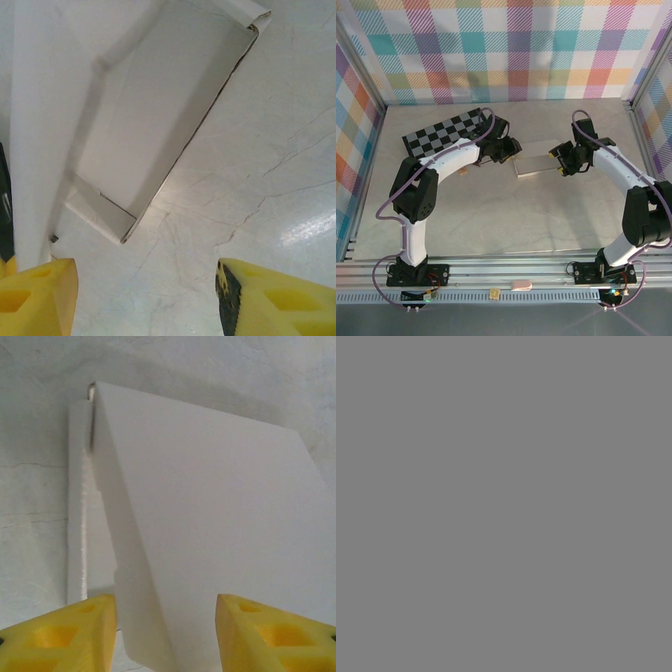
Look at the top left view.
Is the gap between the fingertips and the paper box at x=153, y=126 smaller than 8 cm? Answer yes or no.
No.
